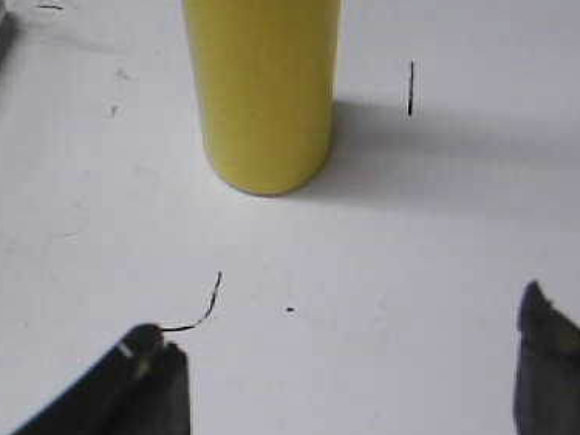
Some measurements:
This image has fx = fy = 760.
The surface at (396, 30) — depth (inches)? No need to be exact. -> 17
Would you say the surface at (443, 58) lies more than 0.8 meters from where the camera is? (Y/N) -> N
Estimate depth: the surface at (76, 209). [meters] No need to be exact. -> 0.37
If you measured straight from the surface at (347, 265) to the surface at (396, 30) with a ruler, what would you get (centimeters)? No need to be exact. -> 16
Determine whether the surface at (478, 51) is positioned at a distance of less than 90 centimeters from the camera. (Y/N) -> Y
